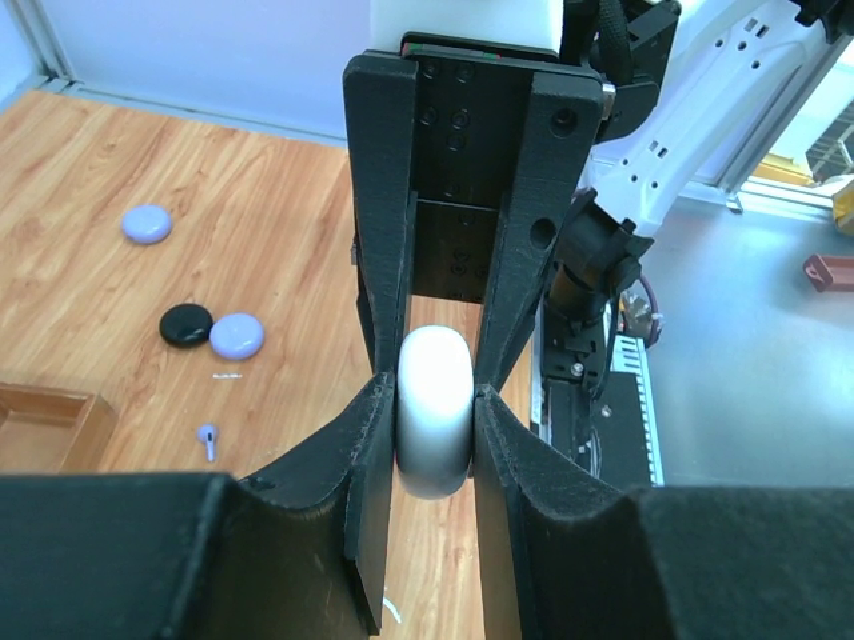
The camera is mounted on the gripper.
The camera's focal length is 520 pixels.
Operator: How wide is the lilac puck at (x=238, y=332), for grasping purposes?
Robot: Approx. 4.9 centimeters
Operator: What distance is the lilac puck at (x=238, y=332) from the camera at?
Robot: Approx. 50.0 centimeters
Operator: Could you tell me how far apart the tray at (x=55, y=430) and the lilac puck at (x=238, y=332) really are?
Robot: Approx. 16.9 centimeters
